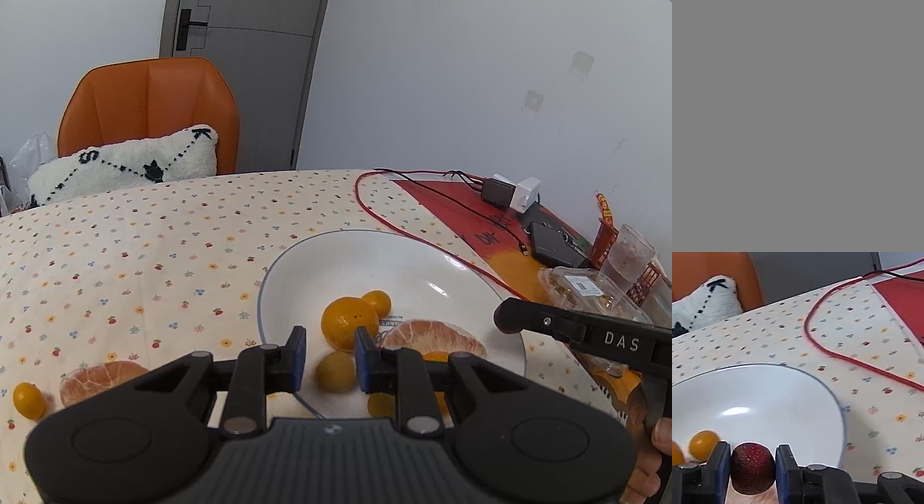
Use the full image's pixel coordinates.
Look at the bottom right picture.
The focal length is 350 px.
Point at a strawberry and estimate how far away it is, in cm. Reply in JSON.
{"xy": [753, 468], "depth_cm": 12.6}
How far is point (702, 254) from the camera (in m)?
0.890
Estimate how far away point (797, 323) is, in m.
0.431
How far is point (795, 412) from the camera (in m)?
0.256
